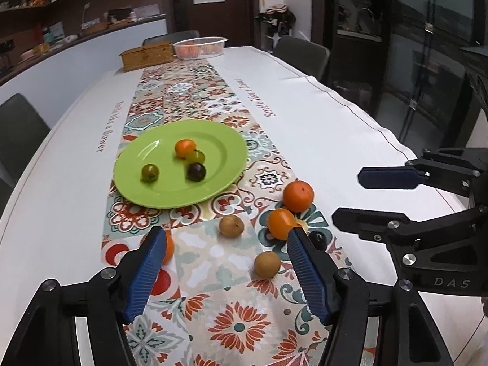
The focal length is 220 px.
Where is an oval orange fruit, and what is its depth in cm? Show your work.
Position in the image: (281, 223)
Opposite edges: (270, 234), (292, 213)
Span in the image = sqrt((292 - 270)**2 + (234 - 213)**2) = 30 px
Actual span ~ 3.5 cm
Depth = focal length * actual span / span in the image = 220 * 3.5 / 30 = 25.7 cm
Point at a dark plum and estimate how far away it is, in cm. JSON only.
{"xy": [319, 240], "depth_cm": 21.9}
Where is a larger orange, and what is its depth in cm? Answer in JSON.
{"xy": [297, 196], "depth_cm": 26.0}
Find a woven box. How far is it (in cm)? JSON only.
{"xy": [147, 56], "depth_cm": 90.5}
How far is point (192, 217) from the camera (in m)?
0.282
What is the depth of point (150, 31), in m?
1.579
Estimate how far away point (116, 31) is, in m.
1.470
